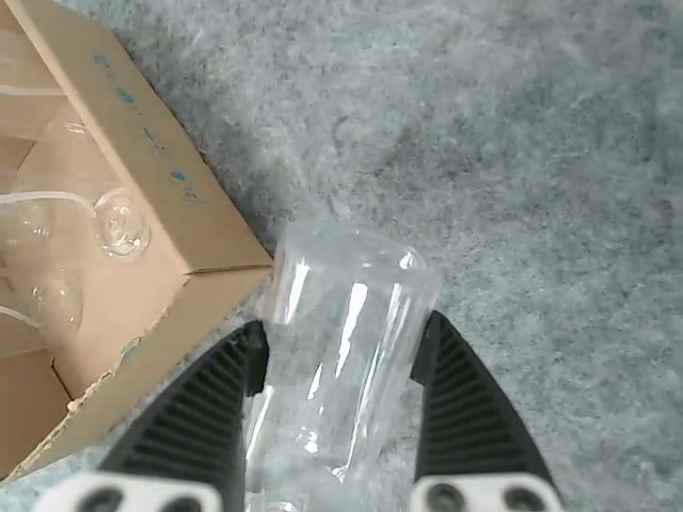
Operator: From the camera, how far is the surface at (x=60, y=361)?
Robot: 27.2 cm.
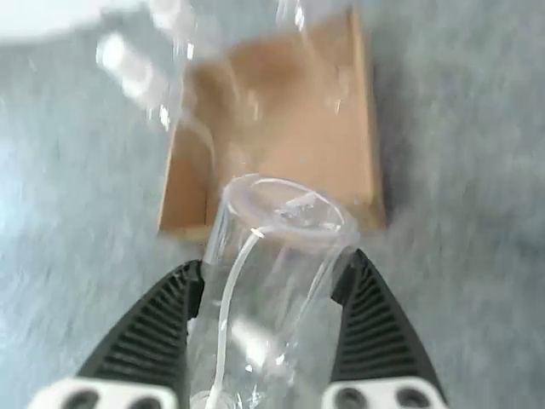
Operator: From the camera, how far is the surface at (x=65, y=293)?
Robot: 37.7 cm.
